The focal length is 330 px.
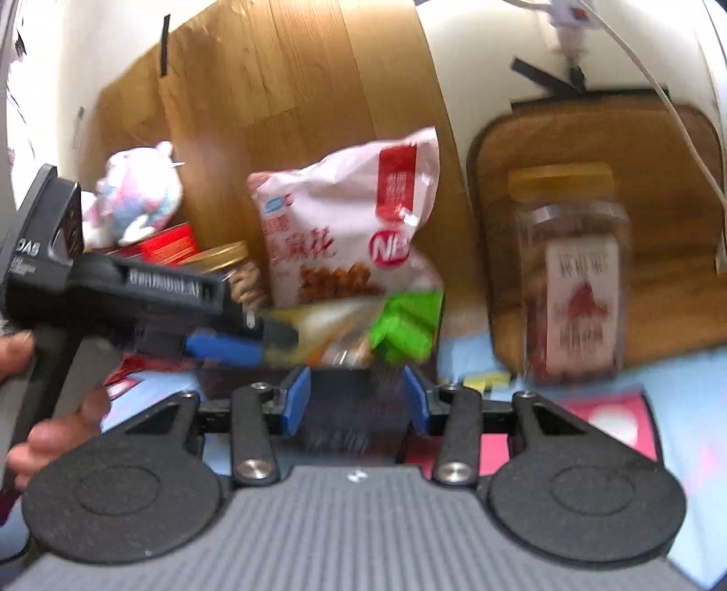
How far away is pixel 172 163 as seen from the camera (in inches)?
18.17

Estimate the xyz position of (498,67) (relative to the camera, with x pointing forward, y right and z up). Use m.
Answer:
(0.284, 0.156, 0.241)

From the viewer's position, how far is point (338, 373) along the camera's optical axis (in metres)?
0.209

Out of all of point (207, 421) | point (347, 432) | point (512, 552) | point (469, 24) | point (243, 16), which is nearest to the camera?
point (512, 552)

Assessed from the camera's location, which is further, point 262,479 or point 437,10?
point 437,10

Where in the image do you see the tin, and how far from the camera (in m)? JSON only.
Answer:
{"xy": [345, 391], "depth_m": 0.216}

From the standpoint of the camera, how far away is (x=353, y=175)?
356mm

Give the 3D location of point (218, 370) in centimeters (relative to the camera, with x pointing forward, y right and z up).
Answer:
(25.7, -11.1, -6.5)

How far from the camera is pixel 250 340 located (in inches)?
7.71

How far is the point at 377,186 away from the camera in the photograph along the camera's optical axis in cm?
35.2

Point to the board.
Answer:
[672, 227]

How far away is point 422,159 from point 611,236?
0.216 metres

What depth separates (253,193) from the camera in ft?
1.367

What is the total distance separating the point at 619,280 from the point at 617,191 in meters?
0.153

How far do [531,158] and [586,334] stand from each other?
0.634 feet

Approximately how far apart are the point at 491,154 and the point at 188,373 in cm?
45.8

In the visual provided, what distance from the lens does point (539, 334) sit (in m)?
0.223

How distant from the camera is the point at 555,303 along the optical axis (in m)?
0.210

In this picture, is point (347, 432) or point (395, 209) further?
point (395, 209)
